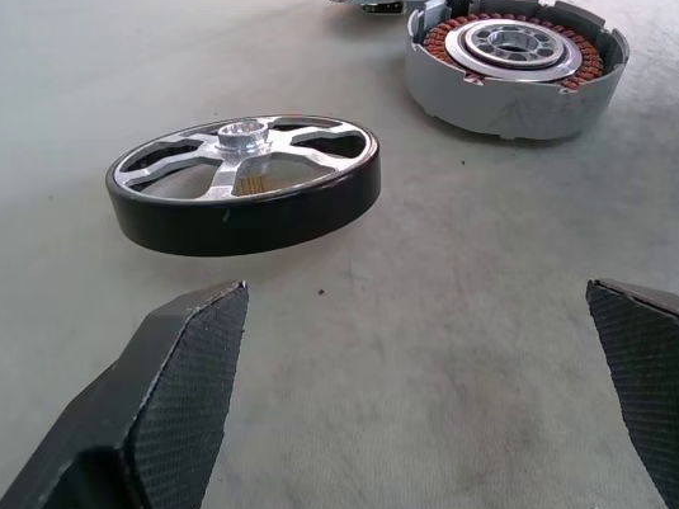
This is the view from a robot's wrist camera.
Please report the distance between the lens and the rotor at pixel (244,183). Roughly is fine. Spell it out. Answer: Fifteen centimetres
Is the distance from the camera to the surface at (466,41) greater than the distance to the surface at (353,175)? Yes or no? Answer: Yes
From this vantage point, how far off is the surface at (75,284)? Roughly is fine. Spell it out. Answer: Sixteen centimetres
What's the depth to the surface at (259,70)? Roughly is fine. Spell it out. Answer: Twenty-five centimetres
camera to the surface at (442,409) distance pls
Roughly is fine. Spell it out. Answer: Twelve centimetres
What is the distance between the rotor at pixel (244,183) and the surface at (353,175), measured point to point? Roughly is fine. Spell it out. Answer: Four centimetres
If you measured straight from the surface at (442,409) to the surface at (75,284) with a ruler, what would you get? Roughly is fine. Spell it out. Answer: Eleven centimetres
